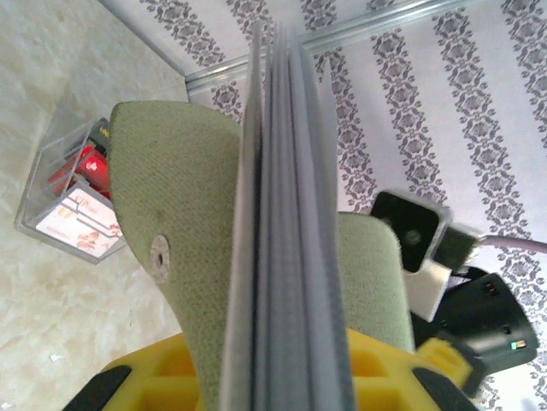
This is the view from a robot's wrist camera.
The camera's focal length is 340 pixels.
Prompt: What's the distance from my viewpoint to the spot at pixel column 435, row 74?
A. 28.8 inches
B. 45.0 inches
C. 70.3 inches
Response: A. 28.8 inches

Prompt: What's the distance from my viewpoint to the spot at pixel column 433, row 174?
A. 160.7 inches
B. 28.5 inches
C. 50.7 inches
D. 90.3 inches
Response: B. 28.5 inches

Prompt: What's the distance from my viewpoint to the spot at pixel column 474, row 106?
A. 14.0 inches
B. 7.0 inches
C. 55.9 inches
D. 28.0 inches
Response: D. 28.0 inches

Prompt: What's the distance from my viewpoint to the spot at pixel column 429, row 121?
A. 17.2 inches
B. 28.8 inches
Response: B. 28.8 inches

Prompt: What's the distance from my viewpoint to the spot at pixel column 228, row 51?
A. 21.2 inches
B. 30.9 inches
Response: B. 30.9 inches

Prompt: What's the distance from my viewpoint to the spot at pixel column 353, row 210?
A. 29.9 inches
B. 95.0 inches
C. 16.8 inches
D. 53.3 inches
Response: A. 29.9 inches

